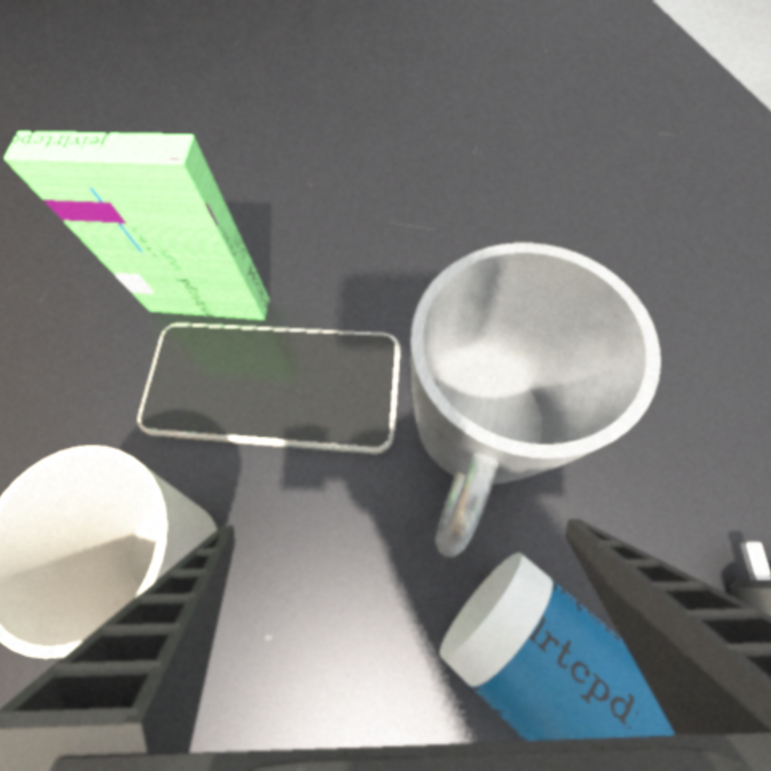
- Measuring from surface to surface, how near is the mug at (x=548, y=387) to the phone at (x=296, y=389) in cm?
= 1.2
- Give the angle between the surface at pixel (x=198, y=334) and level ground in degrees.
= 1
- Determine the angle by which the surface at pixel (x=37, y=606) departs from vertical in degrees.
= 8
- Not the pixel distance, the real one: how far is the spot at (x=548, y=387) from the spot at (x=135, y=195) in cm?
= 22.5
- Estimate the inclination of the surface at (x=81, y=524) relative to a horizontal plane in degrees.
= 82
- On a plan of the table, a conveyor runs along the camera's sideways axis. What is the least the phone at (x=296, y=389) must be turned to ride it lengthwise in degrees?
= 4
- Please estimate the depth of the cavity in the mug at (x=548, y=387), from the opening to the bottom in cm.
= 9.7
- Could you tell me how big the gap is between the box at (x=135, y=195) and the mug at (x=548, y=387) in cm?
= 10.7
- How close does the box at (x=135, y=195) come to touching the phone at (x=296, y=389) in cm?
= 0.9
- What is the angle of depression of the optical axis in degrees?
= 68
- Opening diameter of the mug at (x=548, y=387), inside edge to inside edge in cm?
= 8.0
